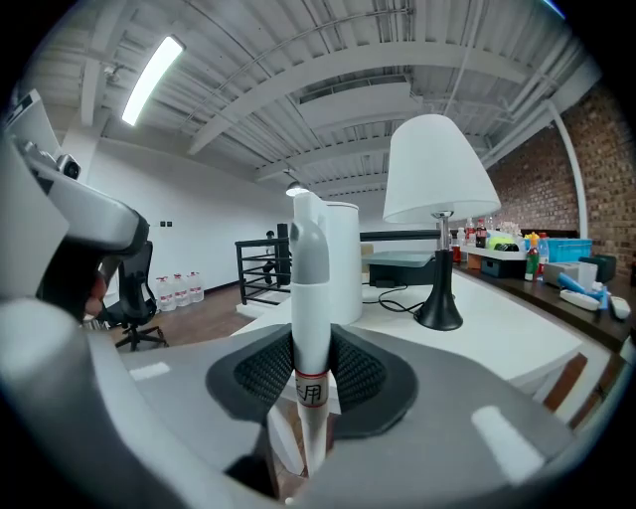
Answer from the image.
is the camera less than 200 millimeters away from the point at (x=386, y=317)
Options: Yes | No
No
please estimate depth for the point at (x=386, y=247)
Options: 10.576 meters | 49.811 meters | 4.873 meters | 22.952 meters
4.873 meters
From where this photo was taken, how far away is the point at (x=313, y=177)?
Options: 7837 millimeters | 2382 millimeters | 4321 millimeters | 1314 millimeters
4321 millimeters
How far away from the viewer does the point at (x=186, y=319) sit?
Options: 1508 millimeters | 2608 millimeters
1508 millimeters
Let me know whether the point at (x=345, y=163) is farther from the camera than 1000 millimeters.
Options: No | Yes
Yes
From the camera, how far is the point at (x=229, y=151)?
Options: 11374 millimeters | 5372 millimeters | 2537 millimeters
2537 millimeters
